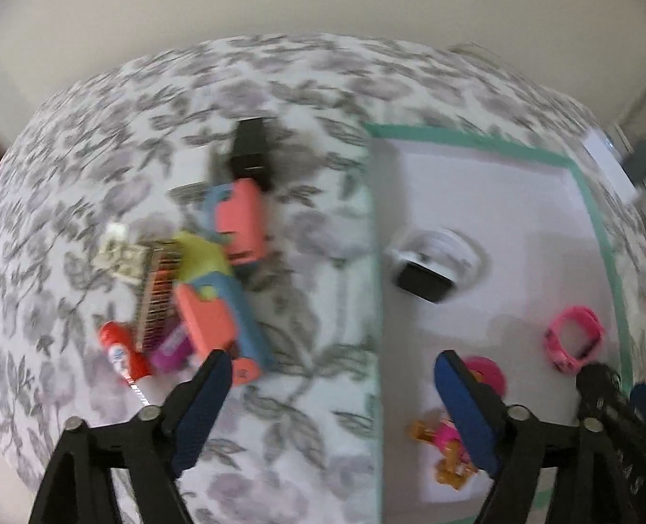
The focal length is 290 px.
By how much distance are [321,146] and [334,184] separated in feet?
0.146

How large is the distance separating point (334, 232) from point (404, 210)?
0.055 m

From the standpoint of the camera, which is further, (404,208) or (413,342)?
(404,208)

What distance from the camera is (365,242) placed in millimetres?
204

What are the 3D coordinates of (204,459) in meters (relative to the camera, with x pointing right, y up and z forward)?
(-0.078, -0.127, 0.147)

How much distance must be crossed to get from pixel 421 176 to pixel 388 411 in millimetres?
177

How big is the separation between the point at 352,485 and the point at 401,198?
8.04 inches

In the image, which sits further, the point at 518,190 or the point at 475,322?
the point at 518,190

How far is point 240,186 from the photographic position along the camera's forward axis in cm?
20.2

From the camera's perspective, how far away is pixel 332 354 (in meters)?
0.174

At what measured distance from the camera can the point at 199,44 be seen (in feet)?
1.167

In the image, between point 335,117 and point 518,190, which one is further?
point 335,117

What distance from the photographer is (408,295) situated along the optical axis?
7.27 inches

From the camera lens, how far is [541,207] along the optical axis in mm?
211

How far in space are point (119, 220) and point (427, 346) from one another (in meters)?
0.275

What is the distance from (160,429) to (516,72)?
1.848ft

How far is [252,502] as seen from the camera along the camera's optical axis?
135 millimetres

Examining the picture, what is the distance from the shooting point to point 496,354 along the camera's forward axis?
16.6cm

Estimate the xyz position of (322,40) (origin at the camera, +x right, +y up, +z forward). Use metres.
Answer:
(-0.003, 0.315, 0.328)

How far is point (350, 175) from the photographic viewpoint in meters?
0.228

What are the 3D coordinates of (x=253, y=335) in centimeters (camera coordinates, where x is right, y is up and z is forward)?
(-4.0, -4.2, 16.1)

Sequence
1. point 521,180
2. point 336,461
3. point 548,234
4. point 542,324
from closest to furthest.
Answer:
point 336,461 < point 542,324 < point 548,234 < point 521,180

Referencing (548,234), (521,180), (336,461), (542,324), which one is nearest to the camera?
(336,461)
